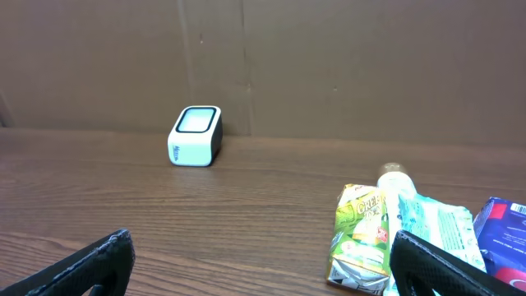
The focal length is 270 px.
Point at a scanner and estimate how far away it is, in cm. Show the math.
Location: (196, 135)
Opposite edges: (168, 136), (222, 136)
Apparent span = 222 - 168 = 54 px
True span ≈ 10.9 cm
Distance from the camera = focal length × true span / apparent span = 270 × 10.9 / 54 = 54.5 cm
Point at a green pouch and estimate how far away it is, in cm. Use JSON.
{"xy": [365, 237], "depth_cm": 27.2}
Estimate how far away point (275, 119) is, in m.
0.631
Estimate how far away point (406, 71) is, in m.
0.526
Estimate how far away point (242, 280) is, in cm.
29.2
